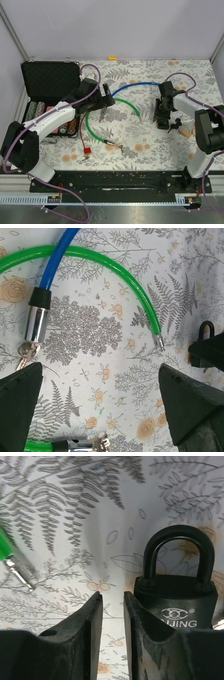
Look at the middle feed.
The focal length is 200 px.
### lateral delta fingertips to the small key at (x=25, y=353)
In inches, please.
Roughly 3.5 inches to the left for the small key at (x=25, y=353).

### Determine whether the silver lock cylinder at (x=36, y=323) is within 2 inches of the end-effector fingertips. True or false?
False

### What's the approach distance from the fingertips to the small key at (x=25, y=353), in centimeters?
Something like 6.4 centimeters.

